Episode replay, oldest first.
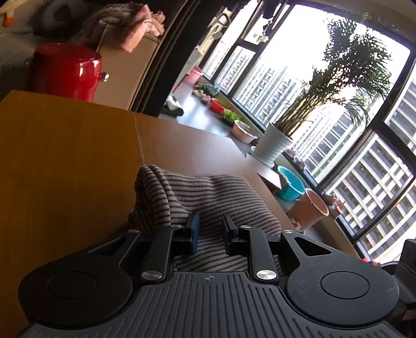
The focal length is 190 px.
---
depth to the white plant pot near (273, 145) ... 1833 millimetres
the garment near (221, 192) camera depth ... 177 millimetres
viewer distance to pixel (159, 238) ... 86 millimetres
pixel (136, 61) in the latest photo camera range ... 645 millimetres
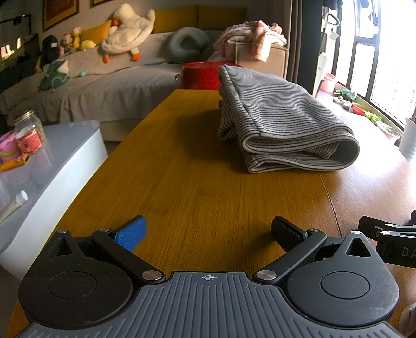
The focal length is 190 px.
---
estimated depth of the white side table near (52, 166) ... 412 millimetres
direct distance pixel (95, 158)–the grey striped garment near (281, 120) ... 604 millimetres
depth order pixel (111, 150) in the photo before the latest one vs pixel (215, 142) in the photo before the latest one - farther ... pixel (215, 142) in the photo before the latest one
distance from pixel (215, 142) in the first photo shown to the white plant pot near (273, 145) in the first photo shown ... 1530 millimetres
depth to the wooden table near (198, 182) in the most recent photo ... 198 millimetres
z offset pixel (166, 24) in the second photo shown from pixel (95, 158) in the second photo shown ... 665 millimetres
